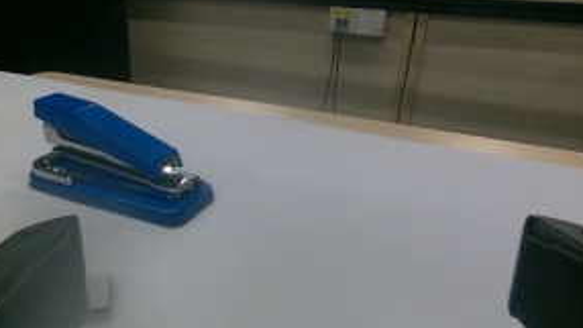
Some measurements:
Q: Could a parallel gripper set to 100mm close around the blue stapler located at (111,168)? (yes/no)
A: yes
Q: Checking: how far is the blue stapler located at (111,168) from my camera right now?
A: 0.296m
